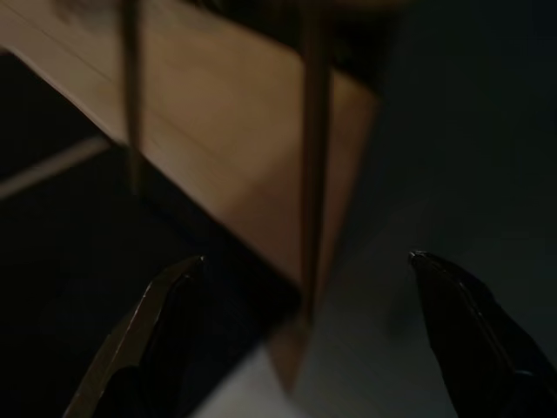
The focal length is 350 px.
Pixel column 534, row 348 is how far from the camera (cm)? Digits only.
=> 6.9
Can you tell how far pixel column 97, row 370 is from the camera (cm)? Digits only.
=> 6.5
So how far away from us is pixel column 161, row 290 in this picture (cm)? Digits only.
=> 8.2
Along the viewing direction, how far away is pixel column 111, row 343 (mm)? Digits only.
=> 70
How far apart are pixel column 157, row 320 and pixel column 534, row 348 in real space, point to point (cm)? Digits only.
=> 7.6
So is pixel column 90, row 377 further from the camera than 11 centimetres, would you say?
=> No.
